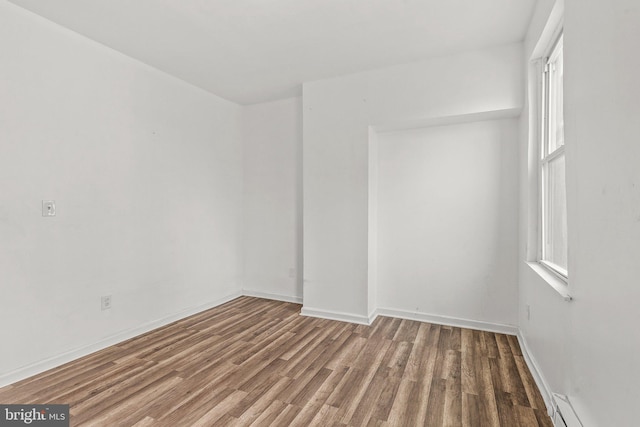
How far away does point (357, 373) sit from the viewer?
7.82 ft

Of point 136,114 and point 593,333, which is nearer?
point 593,333

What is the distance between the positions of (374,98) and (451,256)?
6.15 ft

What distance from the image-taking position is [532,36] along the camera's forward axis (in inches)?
96.0

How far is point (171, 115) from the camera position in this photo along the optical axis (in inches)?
139

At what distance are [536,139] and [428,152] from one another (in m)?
1.08

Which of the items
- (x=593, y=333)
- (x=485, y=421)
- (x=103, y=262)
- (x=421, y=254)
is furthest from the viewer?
(x=421, y=254)

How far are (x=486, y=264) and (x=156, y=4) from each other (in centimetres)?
366

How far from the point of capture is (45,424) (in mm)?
1874

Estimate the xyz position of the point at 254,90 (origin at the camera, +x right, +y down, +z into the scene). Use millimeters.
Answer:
(-826, -1550, 3990)

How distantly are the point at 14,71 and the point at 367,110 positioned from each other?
2.94 metres

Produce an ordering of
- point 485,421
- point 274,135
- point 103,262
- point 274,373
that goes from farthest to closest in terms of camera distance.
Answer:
point 274,135, point 103,262, point 274,373, point 485,421

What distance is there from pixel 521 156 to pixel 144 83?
374 cm

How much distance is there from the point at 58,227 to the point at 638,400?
11.4 feet

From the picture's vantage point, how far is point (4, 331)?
2.22 metres

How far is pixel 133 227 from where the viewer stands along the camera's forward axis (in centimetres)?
312

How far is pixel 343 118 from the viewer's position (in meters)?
3.53

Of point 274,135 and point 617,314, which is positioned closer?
point 617,314

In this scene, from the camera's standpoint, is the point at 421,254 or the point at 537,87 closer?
the point at 537,87

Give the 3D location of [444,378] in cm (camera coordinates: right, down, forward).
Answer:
(91, 121, 231)

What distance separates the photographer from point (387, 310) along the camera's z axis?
3.66 m

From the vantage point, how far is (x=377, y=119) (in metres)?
3.36

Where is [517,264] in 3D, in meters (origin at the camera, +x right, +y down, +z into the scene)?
(1.93, 0.50, 3.10)
